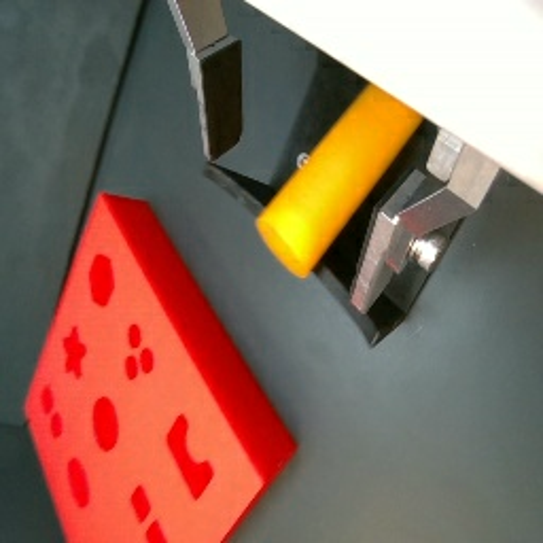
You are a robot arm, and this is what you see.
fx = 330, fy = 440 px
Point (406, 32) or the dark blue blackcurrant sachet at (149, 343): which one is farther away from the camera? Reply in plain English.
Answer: I'd need a view that shows the dark blue blackcurrant sachet, and this one doesn't.
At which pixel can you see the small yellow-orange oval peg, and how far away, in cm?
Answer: (334, 179), 16.5 centimeters
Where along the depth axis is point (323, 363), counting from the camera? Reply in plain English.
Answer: Roughly 23.6 centimeters.
